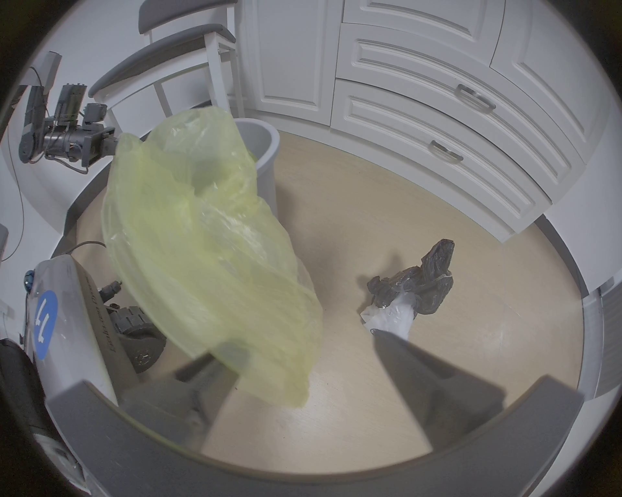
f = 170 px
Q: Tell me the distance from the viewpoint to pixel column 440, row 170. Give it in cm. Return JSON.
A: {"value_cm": 42.4}
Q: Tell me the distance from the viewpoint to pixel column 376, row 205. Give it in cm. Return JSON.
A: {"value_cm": 46.0}
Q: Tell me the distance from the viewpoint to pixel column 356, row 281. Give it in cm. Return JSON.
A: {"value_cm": 34.9}
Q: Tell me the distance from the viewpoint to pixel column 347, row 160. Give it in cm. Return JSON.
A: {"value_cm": 56.6}
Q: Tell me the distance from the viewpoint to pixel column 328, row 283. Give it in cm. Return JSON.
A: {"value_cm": 34.4}
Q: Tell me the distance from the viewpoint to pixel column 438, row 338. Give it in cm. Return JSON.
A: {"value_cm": 28.3}
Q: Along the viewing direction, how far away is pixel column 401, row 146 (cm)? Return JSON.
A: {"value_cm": 45.0}
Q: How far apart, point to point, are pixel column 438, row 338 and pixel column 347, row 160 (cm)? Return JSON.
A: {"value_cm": 60.5}
